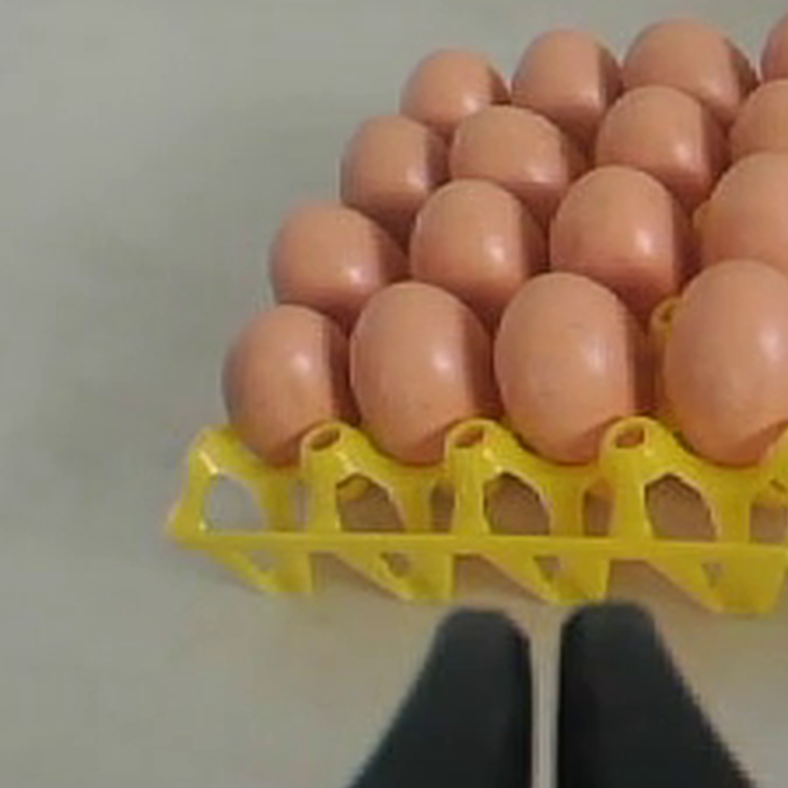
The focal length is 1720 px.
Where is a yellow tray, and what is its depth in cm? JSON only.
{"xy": [712, 530], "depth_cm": 47.1}
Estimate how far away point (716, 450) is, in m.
0.457
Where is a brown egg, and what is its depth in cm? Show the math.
Pixel: (744, 358)
Endpoints: (685, 292), (786, 427)
Size in the image = √((786 − 685)² + (427 − 292)²) = 169 px
Actual size ≈ 4.6 cm
Distance from the camera = focal length × actual size ÷ size in the image = 1720 × 4.6 ÷ 169 = 46.8 cm
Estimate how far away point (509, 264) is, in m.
0.517
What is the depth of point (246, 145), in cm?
78.4
